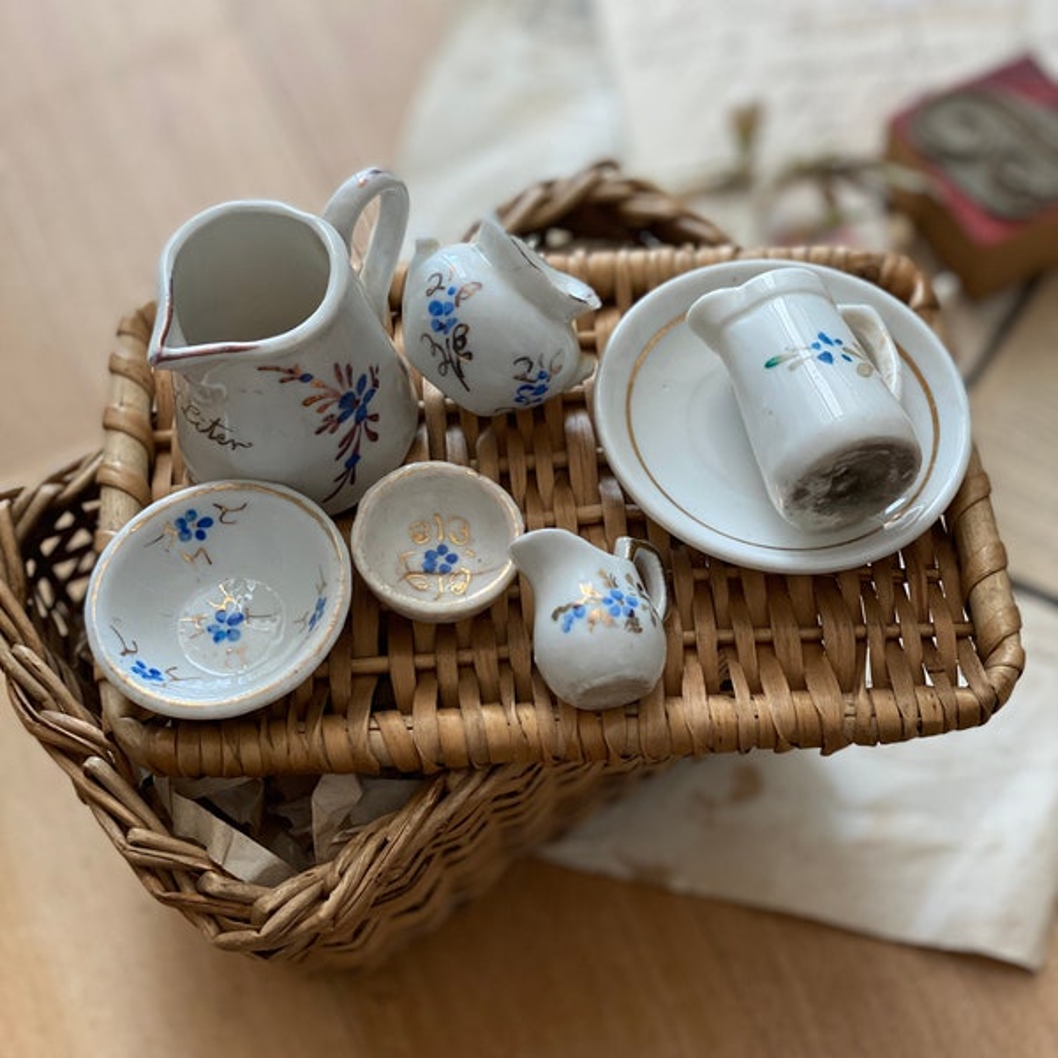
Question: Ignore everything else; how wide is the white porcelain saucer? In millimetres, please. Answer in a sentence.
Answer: Edge to edge, the white porcelain saucer spans 70mm.

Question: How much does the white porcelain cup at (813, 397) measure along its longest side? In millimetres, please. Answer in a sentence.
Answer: Judging from the image, the white porcelain cup at (813, 397) is about 46mm long.

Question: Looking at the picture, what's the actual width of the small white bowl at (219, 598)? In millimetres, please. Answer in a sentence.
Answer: Edge to edge, the small white bowl at (219, 598) spans 48mm.

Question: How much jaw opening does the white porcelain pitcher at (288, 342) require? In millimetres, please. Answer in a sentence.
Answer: The breadth of the white porcelain pitcher at (288, 342) is about 52mm.

